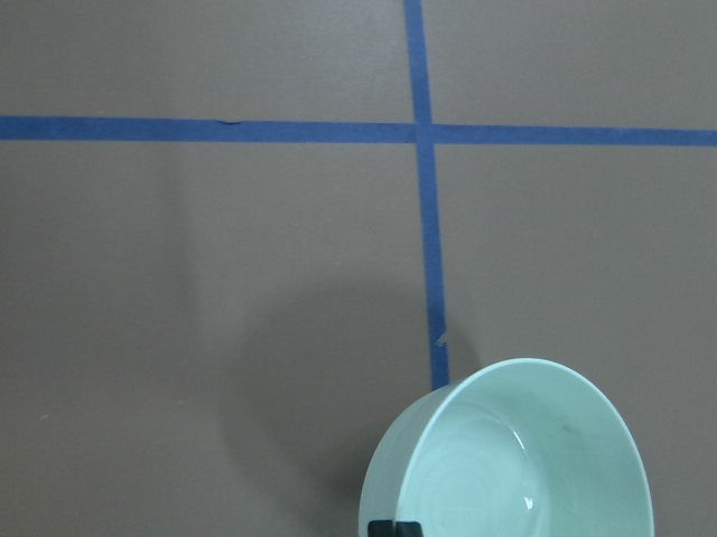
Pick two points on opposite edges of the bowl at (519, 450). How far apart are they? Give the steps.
Actual size ≈ 10.6 cm
Edge pixels: (378, 447), (636, 447)
Size in the image = 636 - 378 = 258 px
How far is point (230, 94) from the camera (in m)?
0.234
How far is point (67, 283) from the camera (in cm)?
21.3
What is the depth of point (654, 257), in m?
0.300
